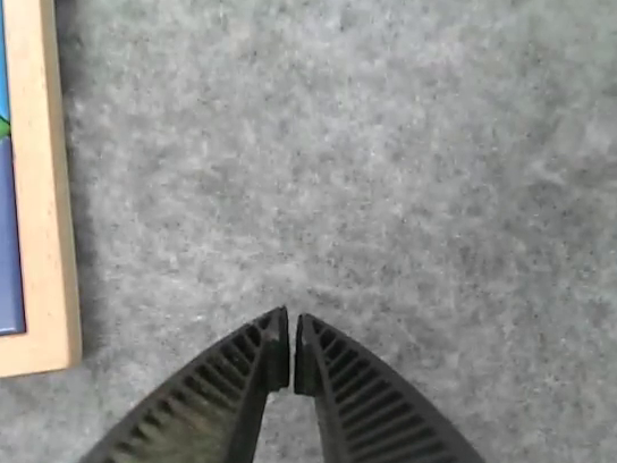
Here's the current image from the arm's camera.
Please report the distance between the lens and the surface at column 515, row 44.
0.141 m
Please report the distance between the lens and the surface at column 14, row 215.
0.131 m
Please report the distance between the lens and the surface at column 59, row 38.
0.140 m
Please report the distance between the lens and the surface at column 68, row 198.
0.135 m
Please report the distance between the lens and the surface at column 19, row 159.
0.130 m
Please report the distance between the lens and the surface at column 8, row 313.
0.128 m
